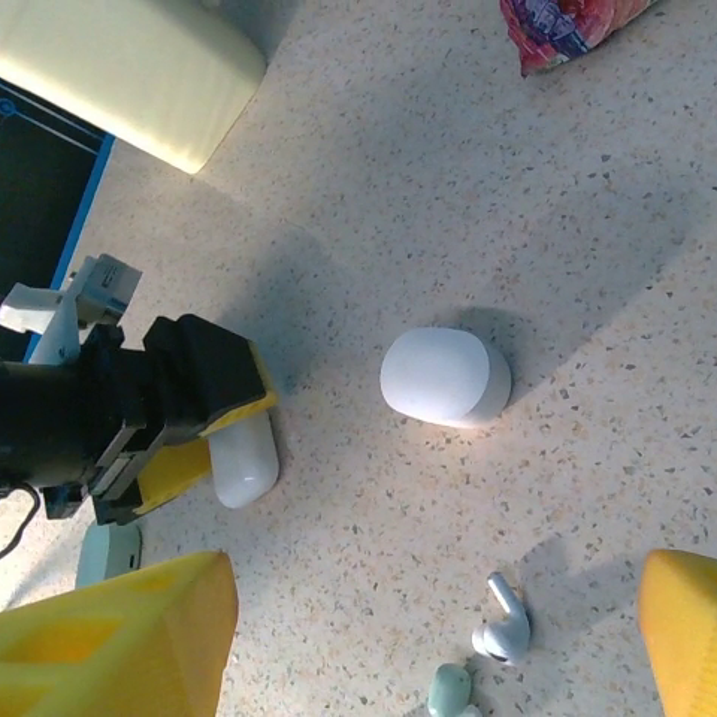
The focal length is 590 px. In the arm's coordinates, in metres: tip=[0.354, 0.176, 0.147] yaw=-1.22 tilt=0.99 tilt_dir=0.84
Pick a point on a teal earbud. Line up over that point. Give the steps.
Teal earbud: pixel (448, 689)
Going straight down, the gripper lands at: (673, 585)
Gap right in the image ≈ -0.087 m
Gap up in the image ≈ -0.036 m
Image right, in the arm's axes = (cos(yaw), sin(yaw)) = (cos(-1.22), sin(-1.22)) = (0.344, -0.939)
Image up, in the arm's axes = (-sin(yaw), cos(yaw)) = (0.939, 0.344)
Move = gap right × image right + gap up × image up = -0.087 × (0.344, -0.939) + (-0.036) × (0.939, 0.344) = (-0.064, 0.069) m
New position = tip + move = (0.354, 0.176) + (-0.064, 0.069) = (0.290, 0.245) m
Distance to move = √((-0.064)² + 0.069²) = 0.094 m
Lined up before moving (within 0.02 m)? 0.094 ≥ 0.02, so no
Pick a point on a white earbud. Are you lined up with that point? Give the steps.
White earbud: pixel (501, 629)
Going straight down, the gripper lands at: (673, 585)
Gap right in the image ≈ -0.062 m
Gap up in the image ≈ -0.015 m
Image right, in the arm's axes = (cos(yaw), sin(yaw)) = (cos(-1.22), sin(-1.22)) = (0.344, -0.939)
Image up, in the arm's axes = (-sin(yaw), cos(yaw)) = (0.939, 0.344)
Move = gap right × image right + gap up × image up = -0.062 × (0.344, -0.939) + (-0.015) × (0.939, 0.344) = (-0.035, 0.053) m
New position = tip + move = (0.354, 0.176) + (-0.035, 0.053) = (0.319, 0.229) m
Distance to move = √((-0.035)² + 0.053²) = 0.064 m
Lined up (within 0.02 m)? 0.064 ≥ 0.02, so no
